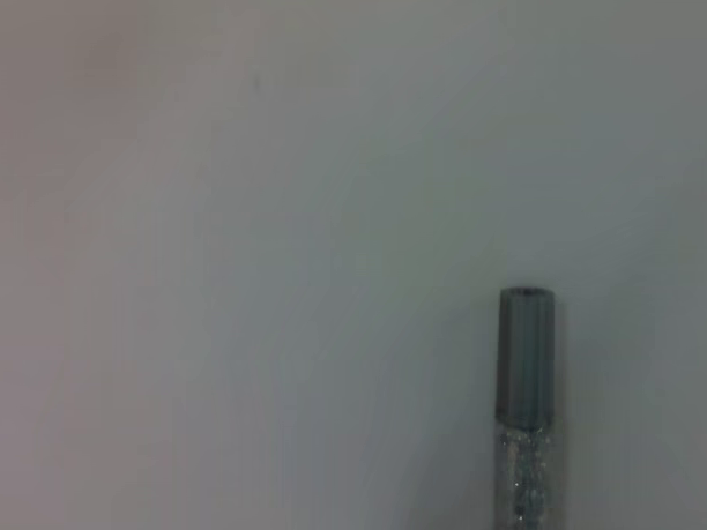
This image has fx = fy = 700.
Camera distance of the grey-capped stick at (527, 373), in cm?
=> 17.2 centimeters
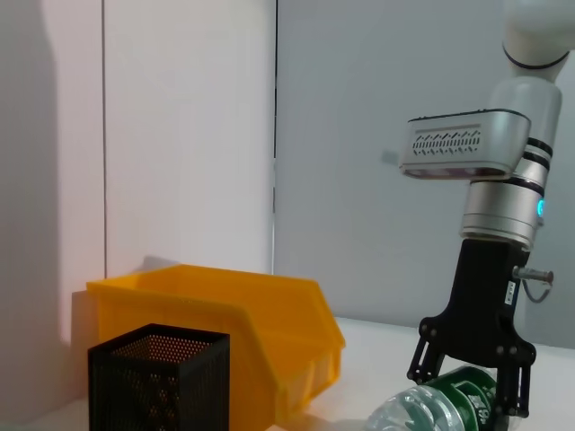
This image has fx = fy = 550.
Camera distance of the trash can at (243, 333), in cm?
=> 44.4 centimeters
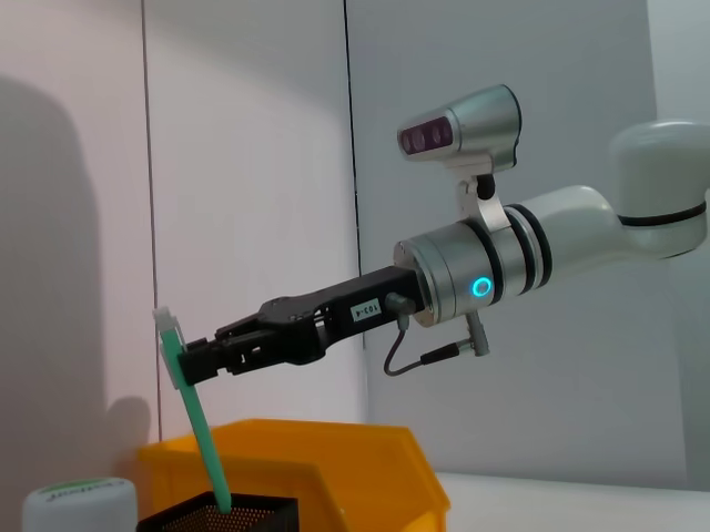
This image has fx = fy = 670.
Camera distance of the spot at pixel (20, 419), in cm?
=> 48.7 centimeters
